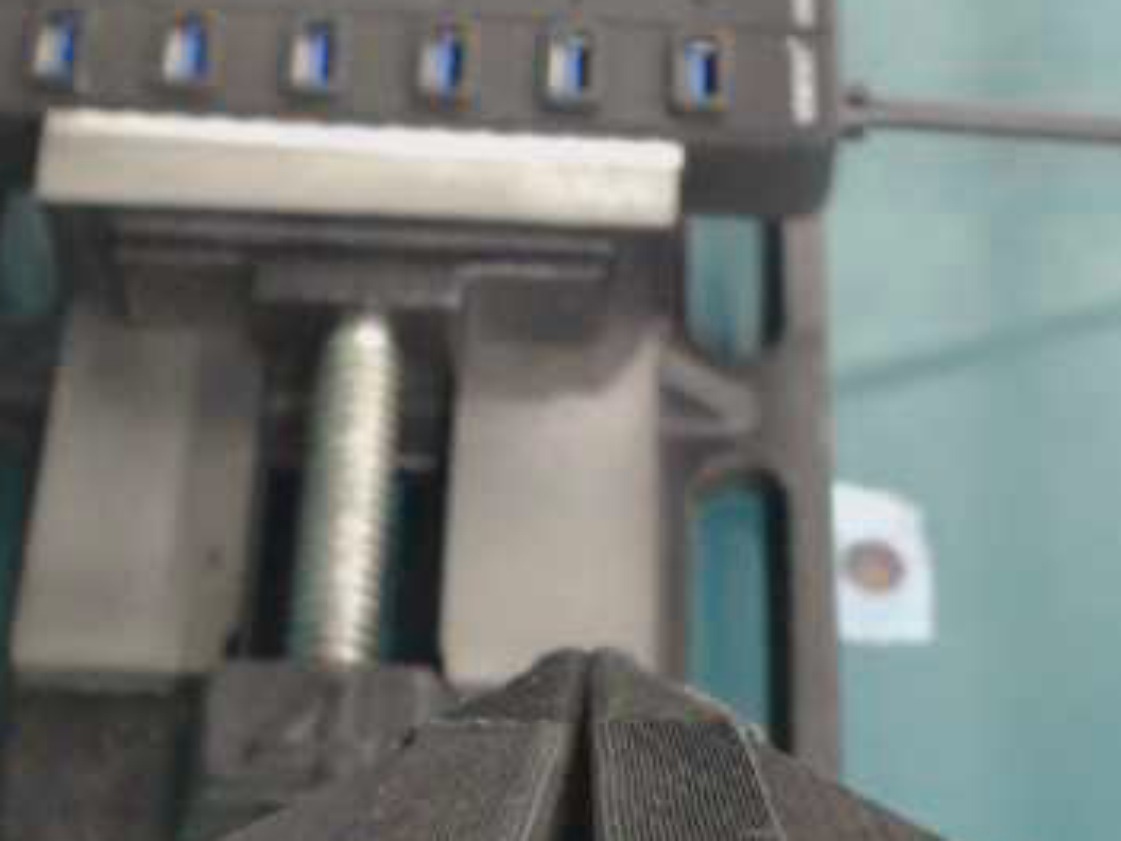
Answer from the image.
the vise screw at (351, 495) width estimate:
1.2 cm.
